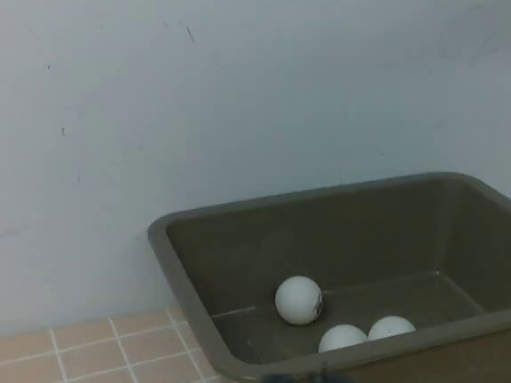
Operator: What's the depth of the white table tennis ball at (298, 299) in this frame? Report lengths in cm.
Robot: Close to 65.2 cm.
Operator: For my lab report, what is the width of the white table tennis ball at (298, 299)? Report lengths in cm.
Robot: That'd be about 3.9 cm.
